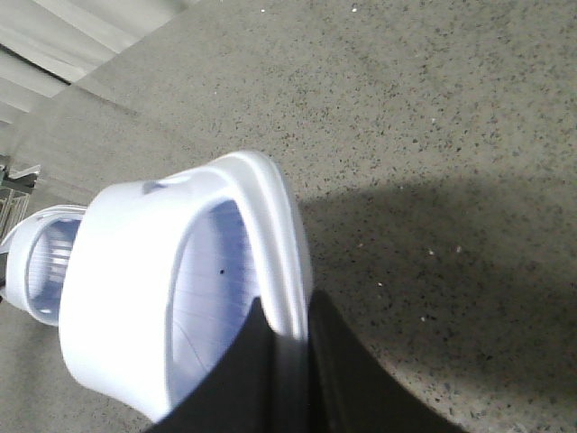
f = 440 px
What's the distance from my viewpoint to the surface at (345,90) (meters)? 0.351 meters from the camera.
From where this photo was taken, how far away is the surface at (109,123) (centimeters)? About 69.4 centimeters from the camera.
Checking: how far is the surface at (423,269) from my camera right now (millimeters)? 254 millimeters, roughly.
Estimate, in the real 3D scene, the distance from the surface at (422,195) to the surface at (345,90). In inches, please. Approximately 4.8 inches.
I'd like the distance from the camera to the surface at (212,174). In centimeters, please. 13.2 centimeters.
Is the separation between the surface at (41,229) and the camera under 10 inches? No.
